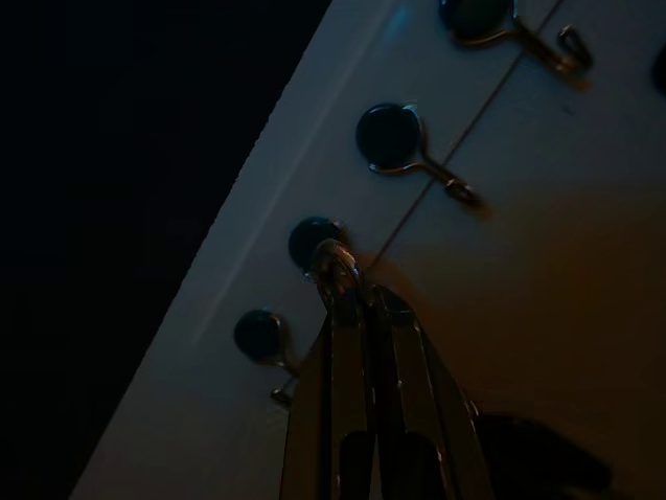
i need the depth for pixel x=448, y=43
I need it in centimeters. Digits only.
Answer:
12.1
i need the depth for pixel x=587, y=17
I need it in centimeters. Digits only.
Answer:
10.9
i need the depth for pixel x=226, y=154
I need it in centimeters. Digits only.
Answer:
15.5
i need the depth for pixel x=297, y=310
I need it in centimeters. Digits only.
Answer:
14.9
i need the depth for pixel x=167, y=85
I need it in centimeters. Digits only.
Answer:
16.0
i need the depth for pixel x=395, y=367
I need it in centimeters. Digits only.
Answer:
7.7
